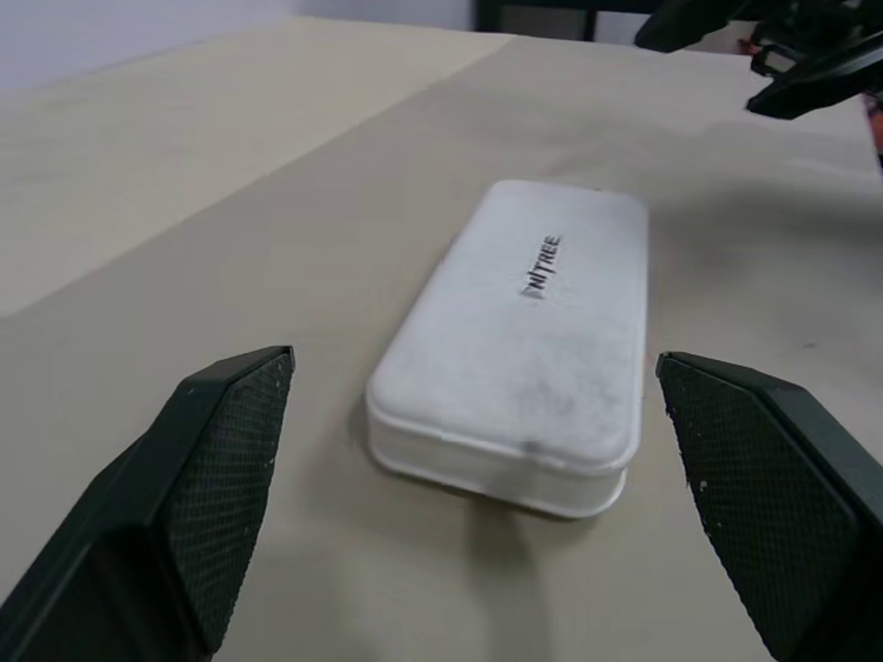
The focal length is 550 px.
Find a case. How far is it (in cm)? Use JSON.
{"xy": [524, 337], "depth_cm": 18.6}
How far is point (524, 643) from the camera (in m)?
0.14
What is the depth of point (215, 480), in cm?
6.8
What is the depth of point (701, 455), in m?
0.09
